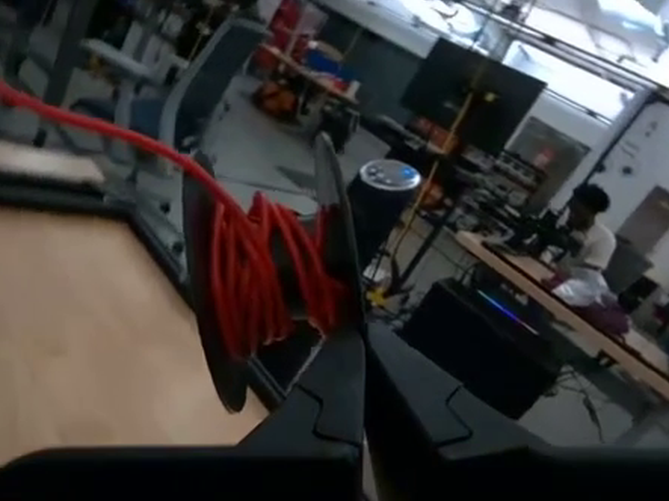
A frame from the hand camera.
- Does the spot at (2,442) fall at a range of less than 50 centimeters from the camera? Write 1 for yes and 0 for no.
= 1
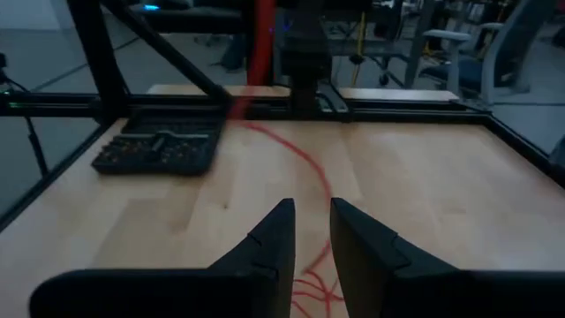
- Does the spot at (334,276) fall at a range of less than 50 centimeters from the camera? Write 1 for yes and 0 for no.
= 1
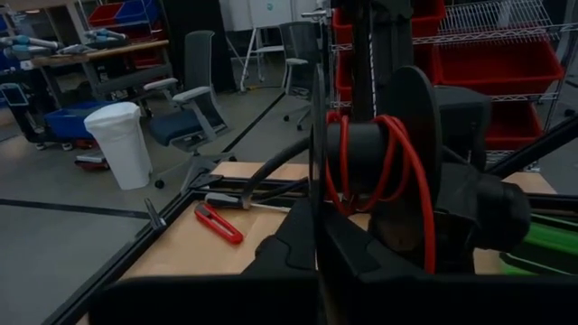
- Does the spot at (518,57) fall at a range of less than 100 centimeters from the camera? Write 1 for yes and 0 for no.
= 0
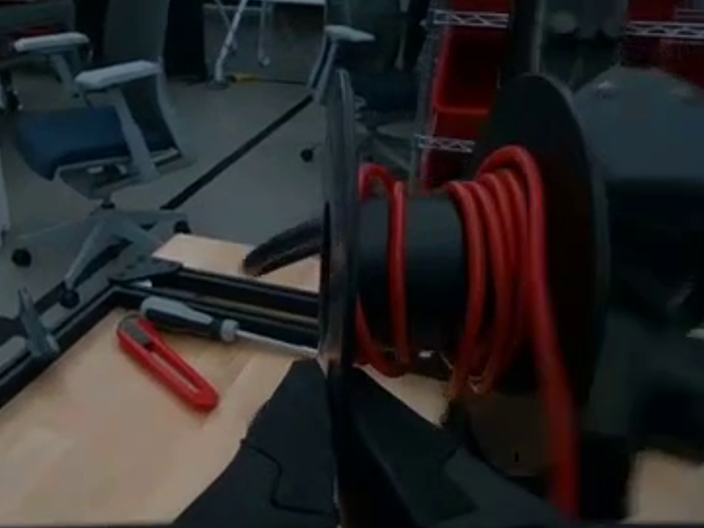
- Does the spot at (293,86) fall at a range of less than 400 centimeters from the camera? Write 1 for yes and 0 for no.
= 0
